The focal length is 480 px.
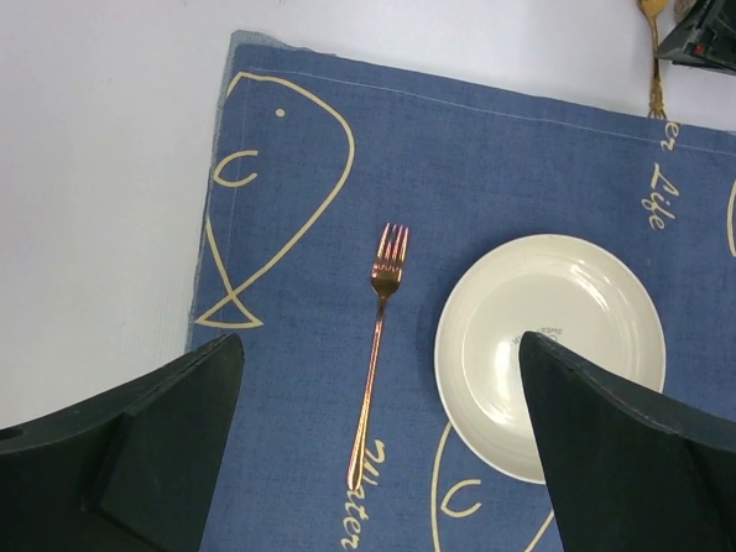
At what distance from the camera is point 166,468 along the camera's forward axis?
9.9cm

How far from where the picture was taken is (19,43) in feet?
1.229

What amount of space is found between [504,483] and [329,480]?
0.473ft

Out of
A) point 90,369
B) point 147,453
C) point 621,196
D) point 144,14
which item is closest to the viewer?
point 147,453

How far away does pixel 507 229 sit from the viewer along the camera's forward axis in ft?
1.345

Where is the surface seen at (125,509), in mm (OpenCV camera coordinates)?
(-42, 41, 83)

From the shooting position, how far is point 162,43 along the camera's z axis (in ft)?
1.272

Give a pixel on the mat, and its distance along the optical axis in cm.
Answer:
(494, 173), 41.3 cm

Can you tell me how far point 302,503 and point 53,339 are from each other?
22.5cm

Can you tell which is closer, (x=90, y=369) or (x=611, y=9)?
(x=90, y=369)

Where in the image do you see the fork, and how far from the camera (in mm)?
(376, 357), 387 mm

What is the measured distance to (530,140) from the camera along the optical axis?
0.416 metres

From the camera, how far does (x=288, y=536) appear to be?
368 millimetres

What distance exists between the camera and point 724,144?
0.436 metres

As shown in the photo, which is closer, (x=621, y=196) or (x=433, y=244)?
(x=433, y=244)

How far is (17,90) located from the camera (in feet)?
1.221

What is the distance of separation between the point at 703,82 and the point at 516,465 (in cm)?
39.4

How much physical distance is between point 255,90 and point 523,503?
402 mm

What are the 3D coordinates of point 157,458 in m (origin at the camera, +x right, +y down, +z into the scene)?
(-0.042, 0.036, 0.095)
